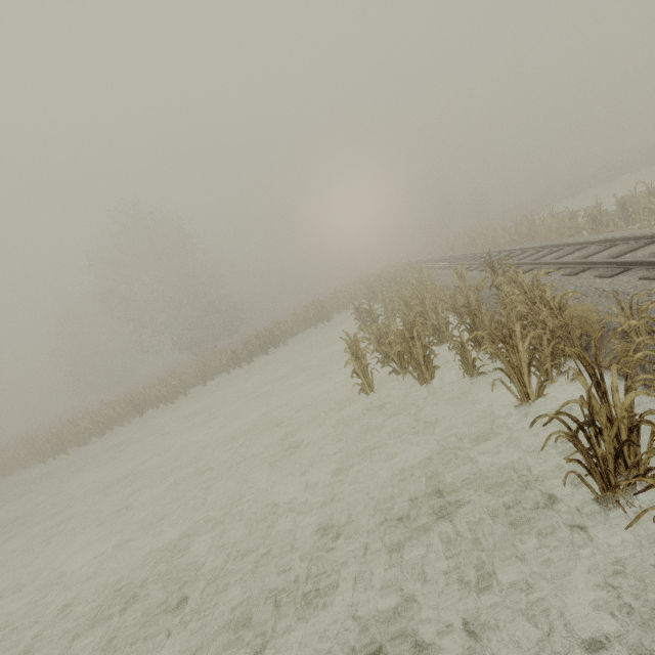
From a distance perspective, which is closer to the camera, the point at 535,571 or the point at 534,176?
the point at 535,571

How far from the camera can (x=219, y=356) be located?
24.3 metres

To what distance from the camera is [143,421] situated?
2061cm

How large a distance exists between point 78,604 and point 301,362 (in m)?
12.1

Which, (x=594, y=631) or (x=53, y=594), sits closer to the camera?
(x=594, y=631)

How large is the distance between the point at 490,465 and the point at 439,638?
8.14 ft

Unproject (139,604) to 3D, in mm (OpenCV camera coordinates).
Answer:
(-3098, 4567, 5402)

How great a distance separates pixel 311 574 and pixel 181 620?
2.06 m

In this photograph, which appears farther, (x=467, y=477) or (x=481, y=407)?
(x=481, y=407)

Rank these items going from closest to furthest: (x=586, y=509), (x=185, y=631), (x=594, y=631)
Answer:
(x=594, y=631), (x=586, y=509), (x=185, y=631)

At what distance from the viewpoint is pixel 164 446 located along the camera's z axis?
13.4 metres

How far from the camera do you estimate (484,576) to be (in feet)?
11.7

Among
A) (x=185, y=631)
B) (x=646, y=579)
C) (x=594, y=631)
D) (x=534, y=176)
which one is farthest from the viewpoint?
(x=534, y=176)

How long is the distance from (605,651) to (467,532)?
157 cm

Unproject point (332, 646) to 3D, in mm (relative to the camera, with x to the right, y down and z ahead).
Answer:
(50, 3451, 3545)

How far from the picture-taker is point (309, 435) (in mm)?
8633

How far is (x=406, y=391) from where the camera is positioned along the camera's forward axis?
28.5 ft

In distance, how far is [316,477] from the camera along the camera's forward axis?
6684 mm

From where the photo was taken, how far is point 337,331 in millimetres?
21484

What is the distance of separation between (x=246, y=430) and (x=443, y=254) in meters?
27.9
